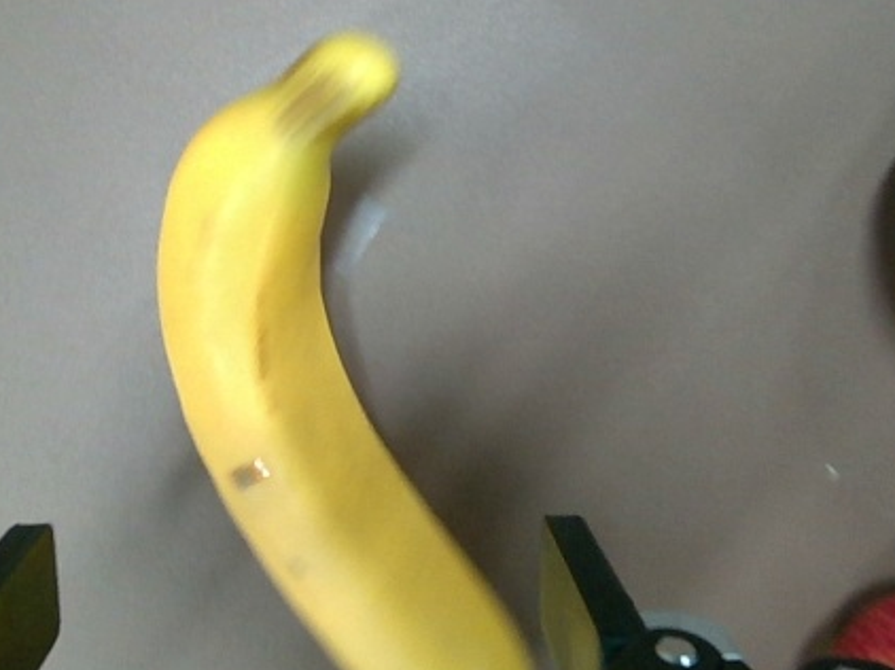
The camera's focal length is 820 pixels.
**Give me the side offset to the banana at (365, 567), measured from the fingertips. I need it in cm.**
1.2 centimeters to the right

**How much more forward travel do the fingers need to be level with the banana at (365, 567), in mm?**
about 23 millimeters

